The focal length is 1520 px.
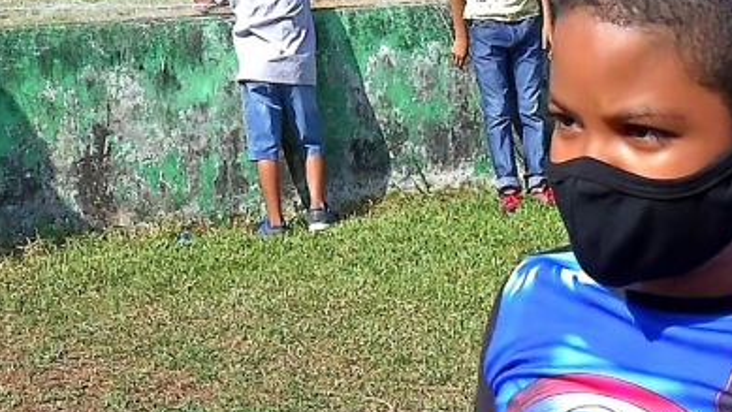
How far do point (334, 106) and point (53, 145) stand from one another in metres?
1.35

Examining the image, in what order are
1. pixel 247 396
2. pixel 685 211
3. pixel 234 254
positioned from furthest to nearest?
pixel 234 254 > pixel 247 396 > pixel 685 211

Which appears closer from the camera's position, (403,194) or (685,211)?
(685,211)

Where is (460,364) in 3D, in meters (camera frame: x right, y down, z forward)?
(0.33, 0.55, 5.25)

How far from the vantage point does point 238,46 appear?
7.17 m

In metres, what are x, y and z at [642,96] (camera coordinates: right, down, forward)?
(0.27, -0.11, 1.46)

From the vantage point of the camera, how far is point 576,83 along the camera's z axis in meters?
1.50

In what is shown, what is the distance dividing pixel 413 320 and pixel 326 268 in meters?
0.81

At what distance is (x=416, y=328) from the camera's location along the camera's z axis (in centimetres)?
565

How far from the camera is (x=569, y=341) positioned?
5.15ft

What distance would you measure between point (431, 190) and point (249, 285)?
1613mm

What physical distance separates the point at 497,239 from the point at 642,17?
5232mm

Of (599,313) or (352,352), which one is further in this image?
(352,352)

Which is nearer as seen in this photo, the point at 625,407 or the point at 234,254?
the point at 625,407

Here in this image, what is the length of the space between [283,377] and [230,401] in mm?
260

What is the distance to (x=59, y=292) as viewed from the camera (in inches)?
247

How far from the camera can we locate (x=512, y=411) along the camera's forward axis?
1.62 metres

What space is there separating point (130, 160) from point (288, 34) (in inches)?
37.2

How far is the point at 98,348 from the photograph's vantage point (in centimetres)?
563

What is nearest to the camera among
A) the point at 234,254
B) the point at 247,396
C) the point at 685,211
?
the point at 685,211

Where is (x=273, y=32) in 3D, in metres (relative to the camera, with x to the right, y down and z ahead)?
(-0.42, -0.80, 7.04)

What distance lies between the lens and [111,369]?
5.42 meters

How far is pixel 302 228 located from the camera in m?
7.14
